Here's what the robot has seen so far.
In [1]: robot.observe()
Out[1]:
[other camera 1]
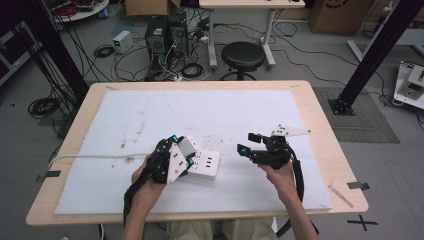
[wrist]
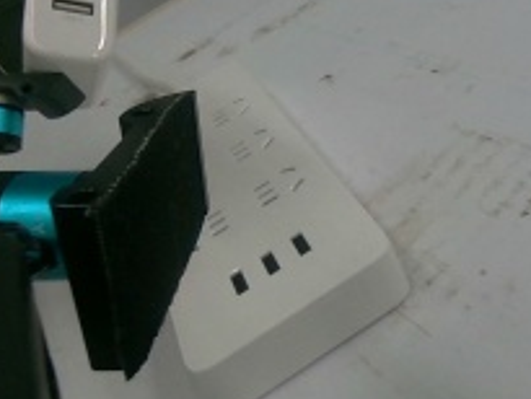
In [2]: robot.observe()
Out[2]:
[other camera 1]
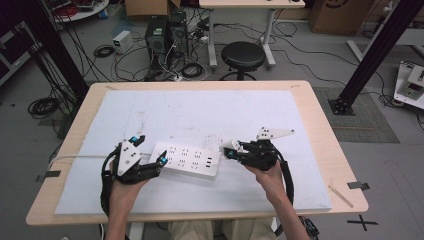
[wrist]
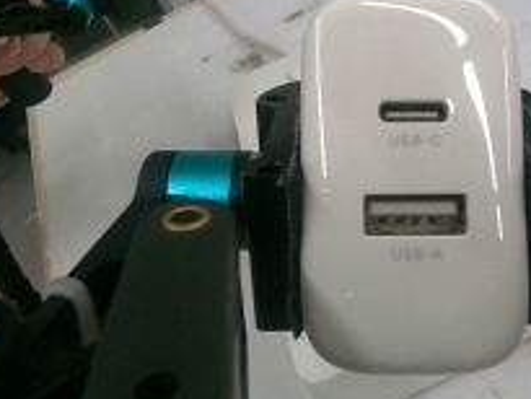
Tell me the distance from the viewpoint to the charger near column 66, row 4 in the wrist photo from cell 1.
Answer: About 0.195 meters from the camera.
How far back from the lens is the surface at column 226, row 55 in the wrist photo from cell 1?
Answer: The camera is 0.457 meters from the surface at column 226, row 55 in the wrist photo from cell 1.
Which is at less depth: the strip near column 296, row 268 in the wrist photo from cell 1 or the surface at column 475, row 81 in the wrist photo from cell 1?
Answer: Looks like the strip near column 296, row 268 in the wrist photo from cell 1.
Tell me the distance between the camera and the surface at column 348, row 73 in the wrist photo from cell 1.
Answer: Looks like 0.361 meters.
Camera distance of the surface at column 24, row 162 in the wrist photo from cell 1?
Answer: Estimated at 0.467 meters.
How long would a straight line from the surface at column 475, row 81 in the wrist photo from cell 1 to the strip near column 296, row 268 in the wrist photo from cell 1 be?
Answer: The distance is about 0.162 meters.
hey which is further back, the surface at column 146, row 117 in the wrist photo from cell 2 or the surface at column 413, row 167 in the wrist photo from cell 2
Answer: The surface at column 146, row 117 in the wrist photo from cell 2.
